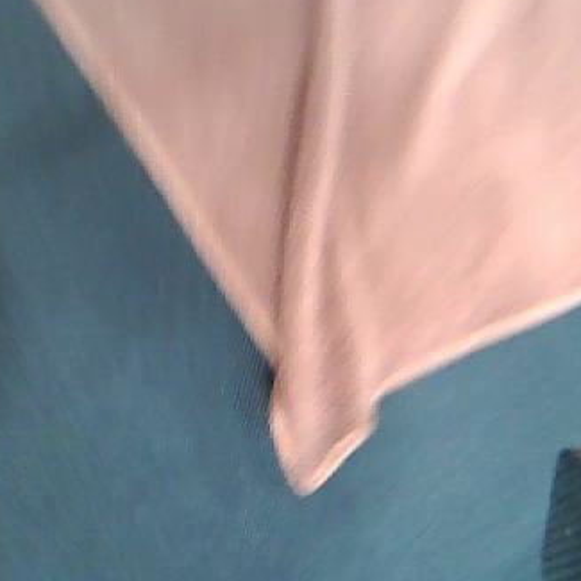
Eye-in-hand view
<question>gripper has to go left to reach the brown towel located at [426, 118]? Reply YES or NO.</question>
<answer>NO</answer>
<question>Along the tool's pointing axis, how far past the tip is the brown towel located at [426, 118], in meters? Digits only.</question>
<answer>0.293</answer>
